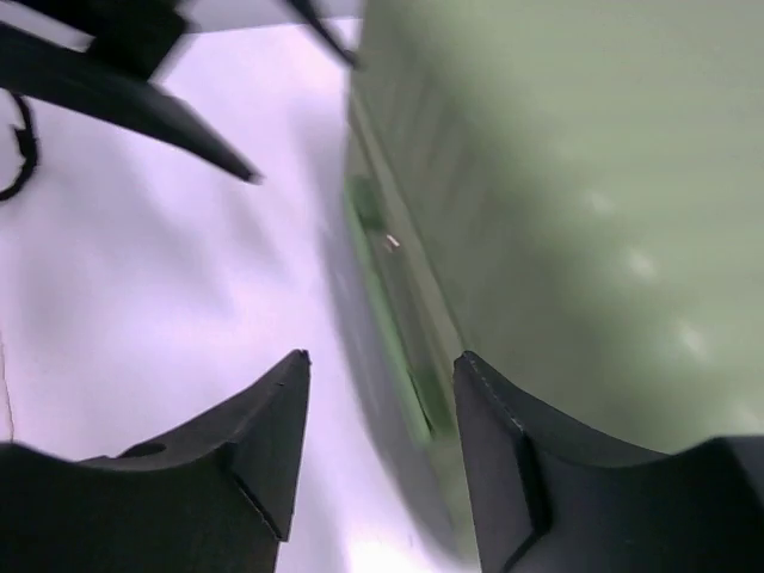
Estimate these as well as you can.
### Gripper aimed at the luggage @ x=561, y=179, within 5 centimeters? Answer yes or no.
No.

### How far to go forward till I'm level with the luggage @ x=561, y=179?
Around 0.076 meters to go.

